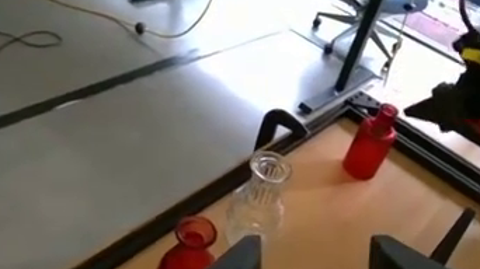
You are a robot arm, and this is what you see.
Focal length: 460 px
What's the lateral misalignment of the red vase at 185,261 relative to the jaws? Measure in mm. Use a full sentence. The horizontal offset in the image from the tool tip to the red vase at 185,261 is 103 millimetres to the left.
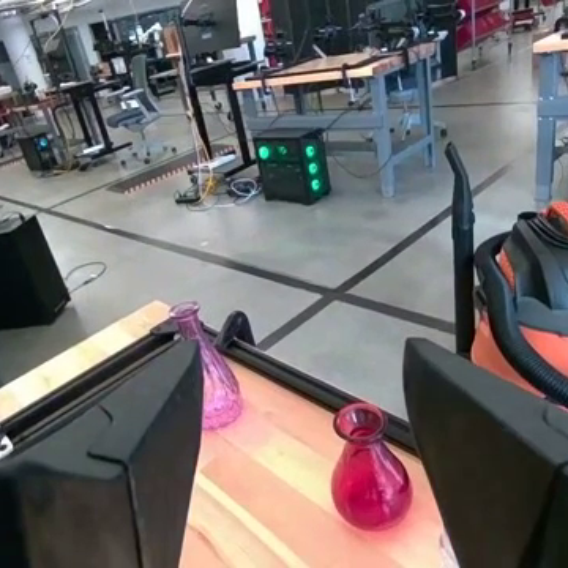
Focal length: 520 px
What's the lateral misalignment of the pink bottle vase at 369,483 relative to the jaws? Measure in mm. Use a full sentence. The horizontal offset in the image from the tool tip to the pink bottle vase at 369,483 is 91 millimetres to the right.
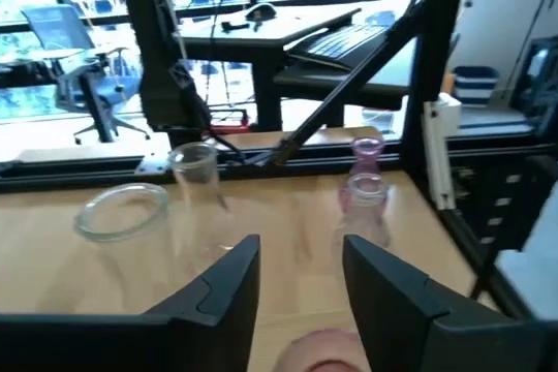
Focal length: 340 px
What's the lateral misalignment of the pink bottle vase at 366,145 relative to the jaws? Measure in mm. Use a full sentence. The horizontal offset in the image from the tool tip to the pink bottle vase at 366,145 is 102 millimetres to the right.
